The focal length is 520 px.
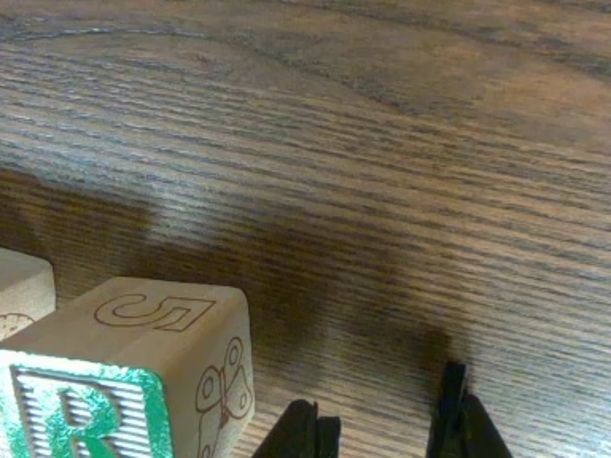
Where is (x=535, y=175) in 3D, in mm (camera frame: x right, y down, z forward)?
(36, -8, 79)

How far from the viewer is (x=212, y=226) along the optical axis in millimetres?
98

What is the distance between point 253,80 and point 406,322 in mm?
50

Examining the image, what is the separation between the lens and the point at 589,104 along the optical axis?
73mm

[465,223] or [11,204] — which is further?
[11,204]

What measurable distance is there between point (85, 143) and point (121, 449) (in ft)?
0.181

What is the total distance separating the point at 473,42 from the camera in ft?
0.249

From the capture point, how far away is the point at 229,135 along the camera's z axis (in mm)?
92

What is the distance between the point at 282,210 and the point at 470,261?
0.112 feet

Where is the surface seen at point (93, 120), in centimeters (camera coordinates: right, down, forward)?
(-3.9, -2.0, 9.9)

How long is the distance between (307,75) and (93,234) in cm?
5.4

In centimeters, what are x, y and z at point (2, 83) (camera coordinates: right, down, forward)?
(-5.7, -2.7, 10.2)

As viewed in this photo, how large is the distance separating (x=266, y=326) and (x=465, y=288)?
0.039 m

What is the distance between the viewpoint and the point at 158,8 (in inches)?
3.50

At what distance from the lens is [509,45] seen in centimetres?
7.5

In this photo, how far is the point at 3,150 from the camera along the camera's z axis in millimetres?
107

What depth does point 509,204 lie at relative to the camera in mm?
81

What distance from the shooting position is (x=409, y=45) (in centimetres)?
7.9

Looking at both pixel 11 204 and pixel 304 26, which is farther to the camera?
pixel 11 204
